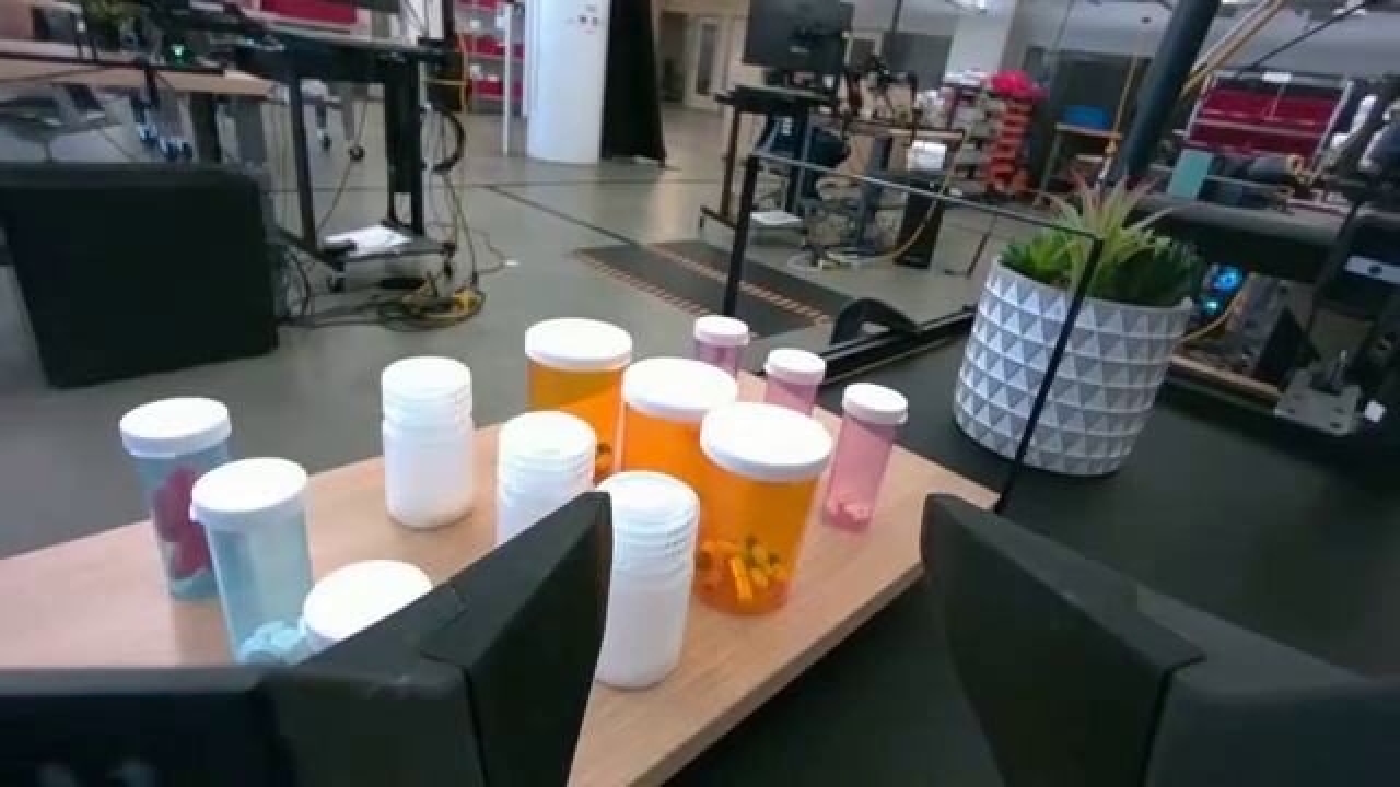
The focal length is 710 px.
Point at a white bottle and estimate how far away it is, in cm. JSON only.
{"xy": [425, 383], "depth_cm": 25.6}
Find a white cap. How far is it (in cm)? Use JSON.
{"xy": [171, 427], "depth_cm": 22.3}
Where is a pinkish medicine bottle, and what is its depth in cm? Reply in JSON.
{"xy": [871, 405], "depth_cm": 33.3}
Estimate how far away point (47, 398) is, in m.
1.897
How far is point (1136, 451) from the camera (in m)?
0.421
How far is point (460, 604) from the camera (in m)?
0.069
